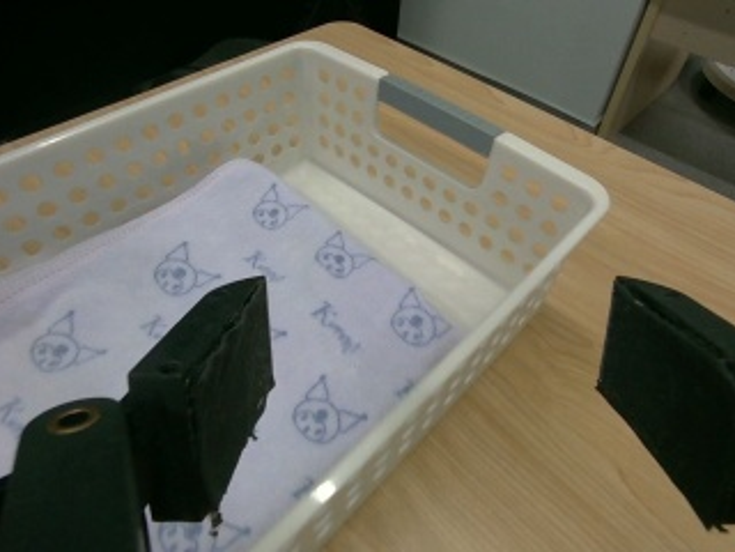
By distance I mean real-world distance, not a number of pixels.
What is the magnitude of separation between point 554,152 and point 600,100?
1.070 m

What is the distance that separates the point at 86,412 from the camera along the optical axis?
0.219ft

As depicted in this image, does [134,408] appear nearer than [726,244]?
Yes

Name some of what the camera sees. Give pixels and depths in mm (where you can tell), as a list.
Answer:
- white perforated basket (449, 346)
- bare wooden table (584, 311): 275 mm
- folded cloth (134, 302): 238 mm
- grey handle (437, 113): 258 mm

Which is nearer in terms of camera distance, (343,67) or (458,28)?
(343,67)

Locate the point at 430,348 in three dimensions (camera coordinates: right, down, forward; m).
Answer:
(0.029, 0.032, 0.223)

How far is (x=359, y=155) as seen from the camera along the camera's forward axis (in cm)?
31.8

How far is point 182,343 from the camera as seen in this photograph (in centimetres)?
7.4

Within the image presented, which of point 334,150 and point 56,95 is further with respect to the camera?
point 56,95

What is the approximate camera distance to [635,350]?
87mm

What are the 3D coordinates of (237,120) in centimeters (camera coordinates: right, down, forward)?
(-7.6, -9.2, 29.9)

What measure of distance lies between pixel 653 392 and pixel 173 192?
0.274m

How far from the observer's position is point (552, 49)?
4.151 ft

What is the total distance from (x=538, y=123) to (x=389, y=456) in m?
0.322

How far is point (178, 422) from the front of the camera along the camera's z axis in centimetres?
6.7

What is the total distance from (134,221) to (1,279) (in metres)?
0.064

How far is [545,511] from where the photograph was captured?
0.206 m

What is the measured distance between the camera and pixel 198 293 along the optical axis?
0.800 ft
